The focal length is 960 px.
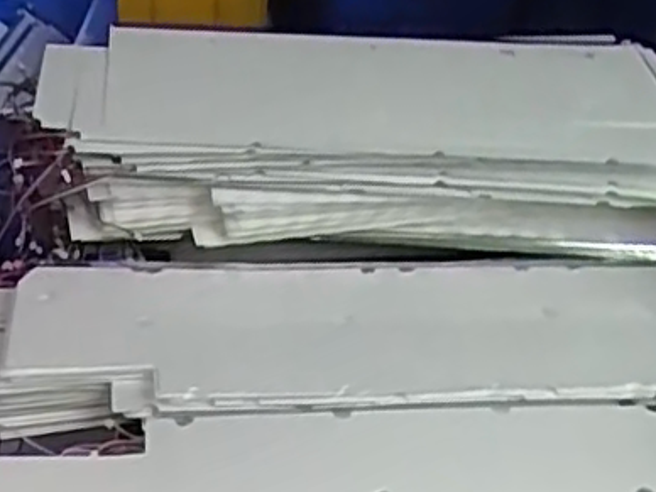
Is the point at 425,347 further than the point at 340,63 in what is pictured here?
No

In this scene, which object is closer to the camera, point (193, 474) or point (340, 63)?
point (193, 474)

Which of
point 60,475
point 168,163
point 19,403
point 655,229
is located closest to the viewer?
point 60,475

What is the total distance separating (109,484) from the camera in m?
0.448

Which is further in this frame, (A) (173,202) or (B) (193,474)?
(A) (173,202)

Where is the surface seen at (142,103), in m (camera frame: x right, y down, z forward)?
(-0.138, -0.106, 0.707)

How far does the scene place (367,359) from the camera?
63.5 cm

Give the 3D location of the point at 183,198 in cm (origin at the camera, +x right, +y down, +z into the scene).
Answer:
(-9.4, -3.1, 61.9)

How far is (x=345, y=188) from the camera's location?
63.0cm

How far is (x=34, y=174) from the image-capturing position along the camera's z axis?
1.974 feet

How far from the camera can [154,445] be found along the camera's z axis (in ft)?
1.568

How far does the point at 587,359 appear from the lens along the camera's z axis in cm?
64.6

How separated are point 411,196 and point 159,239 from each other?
16.9 cm

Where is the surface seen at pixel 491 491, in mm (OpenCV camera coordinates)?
(78, 118, 468)

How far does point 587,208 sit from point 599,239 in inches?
1.08

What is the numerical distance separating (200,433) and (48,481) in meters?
0.081

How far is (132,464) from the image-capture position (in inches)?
18.24

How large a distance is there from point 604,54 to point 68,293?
427 millimetres

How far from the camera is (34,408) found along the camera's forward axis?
51.3 centimetres

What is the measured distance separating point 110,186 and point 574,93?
0.344 metres

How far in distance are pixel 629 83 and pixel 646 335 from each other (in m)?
0.185

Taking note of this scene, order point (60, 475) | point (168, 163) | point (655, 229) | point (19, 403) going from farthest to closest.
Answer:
point (655, 229)
point (168, 163)
point (19, 403)
point (60, 475)

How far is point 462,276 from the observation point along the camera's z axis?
62.8 cm
